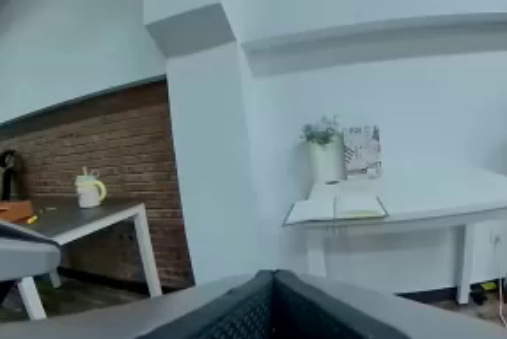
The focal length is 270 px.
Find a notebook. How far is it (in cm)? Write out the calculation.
Location: (350, 206)
Edges: (290, 211), (382, 204)
Size in the image = √((382 - 290)² + (211 - 204)²) = 92 px
Actual size ≈ 29.4 cm
Depth = focal length × actual size / size in the image = 270 × 29.4 / 92 = 86.3 cm
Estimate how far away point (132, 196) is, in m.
1.633
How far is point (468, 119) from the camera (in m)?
1.169
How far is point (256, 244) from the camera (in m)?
1.236
